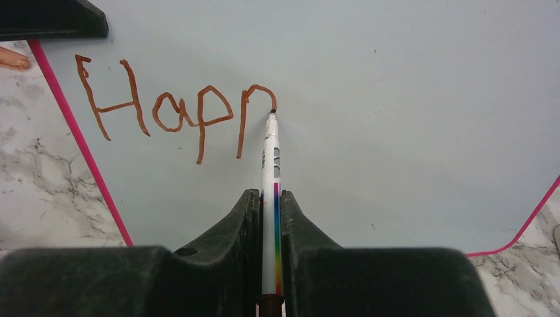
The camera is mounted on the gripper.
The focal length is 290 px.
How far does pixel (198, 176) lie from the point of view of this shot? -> 22.6 cm
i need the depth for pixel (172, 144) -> 20.7 cm
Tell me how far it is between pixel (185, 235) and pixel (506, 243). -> 35.9 cm
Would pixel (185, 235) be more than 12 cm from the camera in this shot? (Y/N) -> Y
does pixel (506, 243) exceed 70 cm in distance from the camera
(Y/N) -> N
